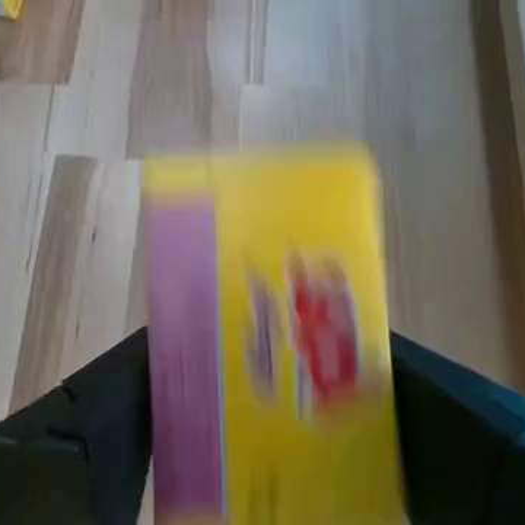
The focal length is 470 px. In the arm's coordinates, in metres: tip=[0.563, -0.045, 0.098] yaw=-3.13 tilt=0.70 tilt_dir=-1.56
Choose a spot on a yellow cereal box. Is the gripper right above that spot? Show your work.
Yellow cereal box: at (266, 321)
Spot straight below the gripper: (267, 342)
Error right in the image ≈ -0.003 m
Error up in the image ≈ -0.002 m
Image right, in the arm's axes = (cos(yaw), sin(yaw)) = (cos(-3.13), sin(-3.13)) = (-1.000, -0.012)
Image up, in the arm's axes = (-sin(yaw), cos(yaw)) = (0.012, -1.000)
Move = error right × image right + error up × image up = -0.003 × (-1.000, -0.012) + (-0.002) × (0.012, -1.000) = (0.003, 0.002) m
Target = tip + move = (0.563, -0.045) + (0.003, 0.002) = (0.566, -0.043) m
Length of the move = √(0.003² + 0.002²) = 0.004 m
Lined up (within 0.02 m)? 0.004 < 0.02, so yes
